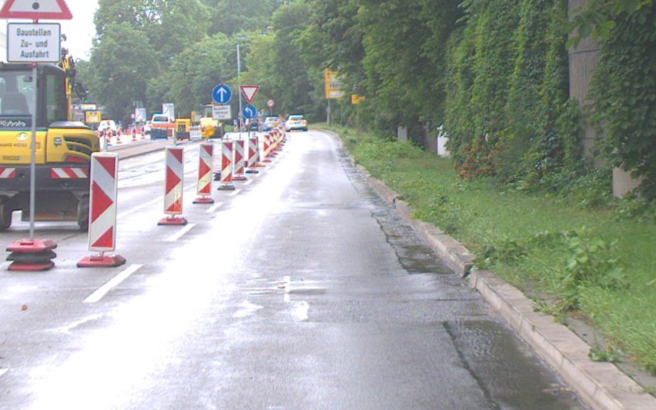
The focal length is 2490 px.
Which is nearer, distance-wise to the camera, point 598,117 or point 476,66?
point 598,117

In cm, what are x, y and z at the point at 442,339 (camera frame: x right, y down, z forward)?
(82, 96, 1792)

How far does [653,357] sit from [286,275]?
1107 cm

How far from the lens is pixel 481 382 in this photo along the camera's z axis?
15.4 metres

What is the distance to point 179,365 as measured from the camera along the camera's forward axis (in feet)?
52.8

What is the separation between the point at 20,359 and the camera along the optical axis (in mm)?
16170

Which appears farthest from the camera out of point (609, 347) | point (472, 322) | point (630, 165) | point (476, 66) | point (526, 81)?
point (476, 66)

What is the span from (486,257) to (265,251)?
3972 mm

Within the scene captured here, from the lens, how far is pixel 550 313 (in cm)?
1875

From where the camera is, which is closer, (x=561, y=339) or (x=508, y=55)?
(x=561, y=339)

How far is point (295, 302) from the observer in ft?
71.9

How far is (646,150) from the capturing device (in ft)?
118

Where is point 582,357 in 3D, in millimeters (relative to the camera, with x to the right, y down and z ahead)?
(1582, 939, 15462)

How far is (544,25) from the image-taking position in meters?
51.2

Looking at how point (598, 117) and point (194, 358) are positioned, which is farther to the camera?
point (598, 117)

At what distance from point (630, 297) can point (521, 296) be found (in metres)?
3.03

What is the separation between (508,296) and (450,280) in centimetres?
272

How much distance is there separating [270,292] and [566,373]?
7671 millimetres

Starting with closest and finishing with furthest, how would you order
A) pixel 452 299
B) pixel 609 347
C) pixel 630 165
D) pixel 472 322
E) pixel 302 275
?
pixel 609 347 → pixel 472 322 → pixel 452 299 → pixel 302 275 → pixel 630 165

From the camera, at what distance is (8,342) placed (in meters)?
17.8

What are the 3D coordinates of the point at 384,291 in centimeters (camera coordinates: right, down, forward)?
(53, 80, 2314)

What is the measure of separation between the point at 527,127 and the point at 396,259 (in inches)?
850

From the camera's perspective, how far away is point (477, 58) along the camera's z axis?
6707 centimetres
